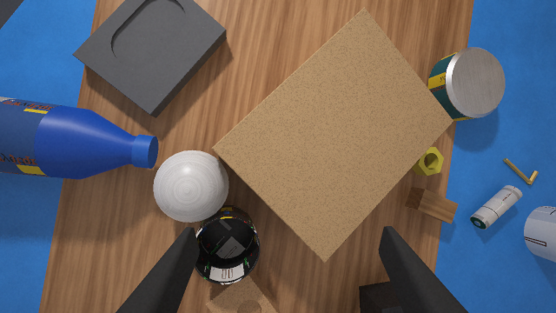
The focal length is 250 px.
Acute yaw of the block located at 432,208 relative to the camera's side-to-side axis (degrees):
22
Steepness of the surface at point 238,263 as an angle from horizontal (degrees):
89
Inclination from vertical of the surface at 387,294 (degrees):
0
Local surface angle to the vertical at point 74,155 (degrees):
58
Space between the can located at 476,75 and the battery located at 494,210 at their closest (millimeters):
108
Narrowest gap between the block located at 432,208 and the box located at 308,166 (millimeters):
62
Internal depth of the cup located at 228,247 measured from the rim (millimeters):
51
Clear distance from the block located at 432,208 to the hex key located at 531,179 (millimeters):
110
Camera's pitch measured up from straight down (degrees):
11
